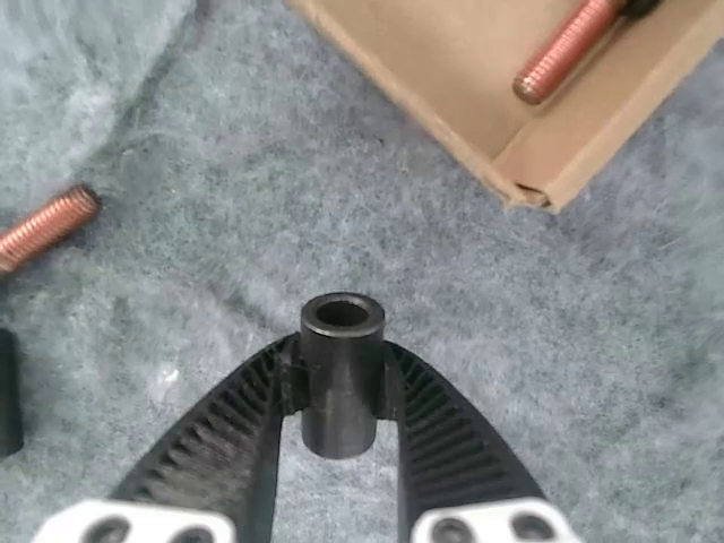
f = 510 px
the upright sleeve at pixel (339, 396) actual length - 4cm
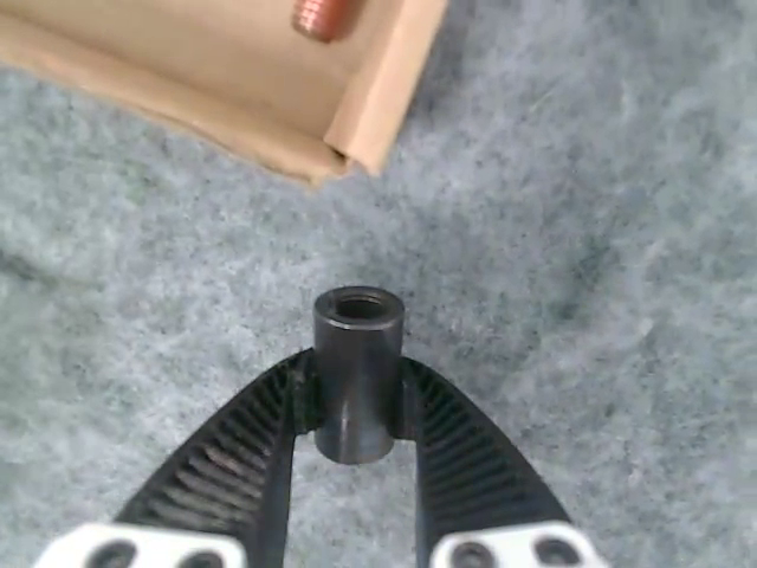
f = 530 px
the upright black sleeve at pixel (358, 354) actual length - 4cm
